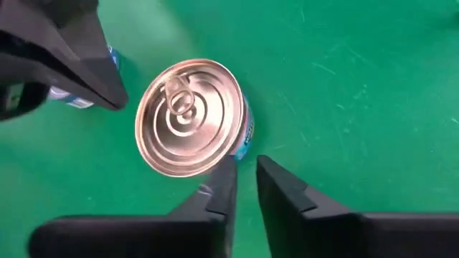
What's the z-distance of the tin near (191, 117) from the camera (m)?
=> 0.161 metres
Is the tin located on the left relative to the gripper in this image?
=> yes
